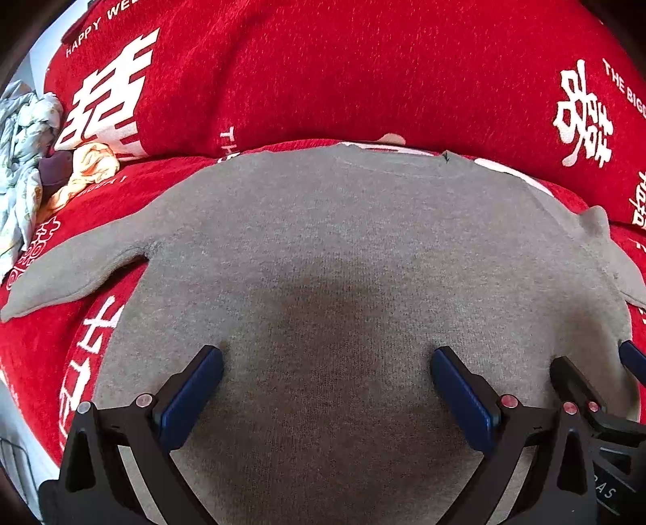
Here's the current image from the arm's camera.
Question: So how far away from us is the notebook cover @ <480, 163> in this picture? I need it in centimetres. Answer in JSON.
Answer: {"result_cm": null}

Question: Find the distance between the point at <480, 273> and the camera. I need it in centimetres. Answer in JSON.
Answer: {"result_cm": 14.1}

